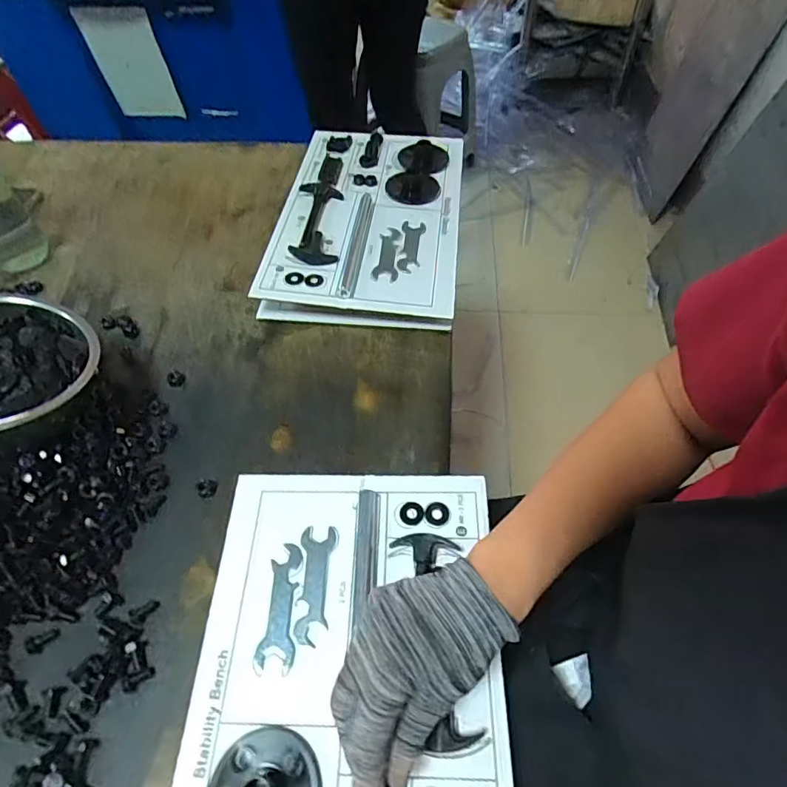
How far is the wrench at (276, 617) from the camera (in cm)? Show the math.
Edge pixels: (284, 544), (260, 674)
True size across the view ≈ 10.4 cm
Apparent size = √((284 − 260)² + (674 − 544)²) = 132 px
Focal length ≈ 510 px
Depth = focal length × true size ÷ apparent size = 510 × 10.4 ÷ 132 = 40.2 cm
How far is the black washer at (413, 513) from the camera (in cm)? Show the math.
Edge pixels: (399, 513), (424, 513)
True size across the view ≈ 2.2 cm
Apparent size = 424 − 399 = 25 px
Depth = focal length × true size ÷ apparent size = 510 × 2.2 ÷ 25 = 44.9 cm
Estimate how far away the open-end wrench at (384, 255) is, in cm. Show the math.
Edge pixels: (395, 228), (391, 282)
True size across the view ≈ 6.4 cm
Apparent size = √((395 − 391)² + (282 − 228)²) = 54 px
Depth = focal length × true size ÷ apparent size = 510 × 6.4 ÷ 54 = 60.4 cm
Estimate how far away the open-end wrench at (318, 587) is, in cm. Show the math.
Edge pixels: (329, 527), (315, 647)
True size across the view ≈ 9.7 cm
Apparent size = √((329 − 315)² + (647 − 527)²) = 121 px
Depth = focal length × true size ÷ apparent size = 510 × 9.7 ÷ 121 = 40.9 cm
